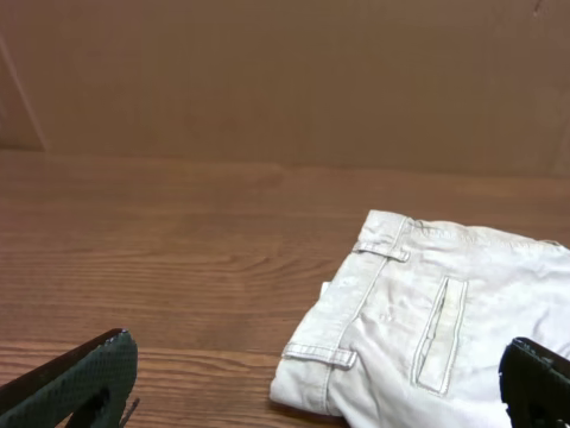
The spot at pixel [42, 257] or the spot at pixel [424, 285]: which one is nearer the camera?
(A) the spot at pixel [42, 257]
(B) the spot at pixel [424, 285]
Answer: (B) the spot at pixel [424, 285]
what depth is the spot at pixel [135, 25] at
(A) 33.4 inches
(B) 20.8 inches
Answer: (B) 20.8 inches
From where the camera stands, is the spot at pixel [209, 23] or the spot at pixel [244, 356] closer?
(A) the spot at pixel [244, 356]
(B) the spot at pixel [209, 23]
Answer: (A) the spot at pixel [244, 356]
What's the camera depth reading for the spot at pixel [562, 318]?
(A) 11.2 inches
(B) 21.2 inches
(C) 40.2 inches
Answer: (A) 11.2 inches
